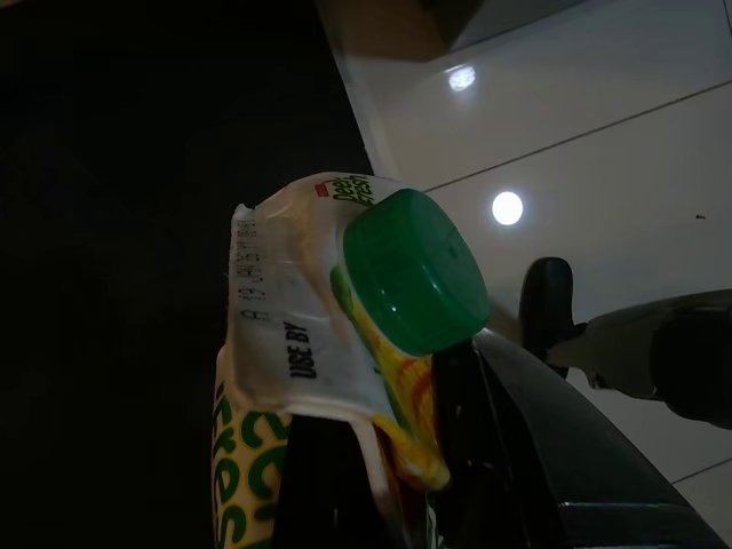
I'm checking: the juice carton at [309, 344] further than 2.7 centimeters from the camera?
Yes.
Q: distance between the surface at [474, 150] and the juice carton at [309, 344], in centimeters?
61.8
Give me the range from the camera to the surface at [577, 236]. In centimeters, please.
64.8
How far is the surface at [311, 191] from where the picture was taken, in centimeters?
10.2
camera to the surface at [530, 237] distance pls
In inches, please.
25.4
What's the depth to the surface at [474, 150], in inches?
25.1
